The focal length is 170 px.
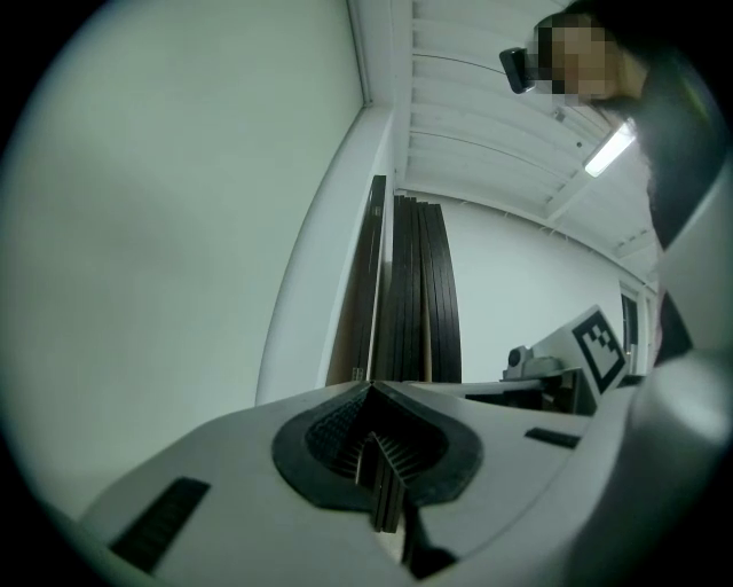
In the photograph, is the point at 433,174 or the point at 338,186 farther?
the point at 433,174

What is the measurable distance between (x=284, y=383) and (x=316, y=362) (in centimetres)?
13.9

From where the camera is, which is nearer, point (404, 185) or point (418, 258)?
point (418, 258)

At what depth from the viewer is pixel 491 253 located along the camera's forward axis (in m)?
1.71

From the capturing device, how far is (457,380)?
0.65 m

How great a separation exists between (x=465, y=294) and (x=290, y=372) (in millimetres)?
1654

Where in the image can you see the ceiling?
[482, 103]

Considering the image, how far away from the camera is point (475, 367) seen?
1453mm

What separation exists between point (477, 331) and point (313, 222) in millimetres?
1693

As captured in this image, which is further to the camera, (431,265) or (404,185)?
(404,185)

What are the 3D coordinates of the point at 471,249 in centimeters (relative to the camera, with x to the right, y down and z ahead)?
(112.9, -50.6, 170.2)

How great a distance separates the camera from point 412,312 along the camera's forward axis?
28.38 inches

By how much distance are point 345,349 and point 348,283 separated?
243 mm

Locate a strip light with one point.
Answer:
[607, 150]

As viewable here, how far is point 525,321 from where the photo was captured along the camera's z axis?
156.4 cm

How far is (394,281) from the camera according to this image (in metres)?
0.75

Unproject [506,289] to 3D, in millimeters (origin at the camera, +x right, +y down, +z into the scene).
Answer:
(1545, -66, 1631)

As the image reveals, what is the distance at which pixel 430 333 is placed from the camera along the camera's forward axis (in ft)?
2.28

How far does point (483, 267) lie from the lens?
1.67 meters
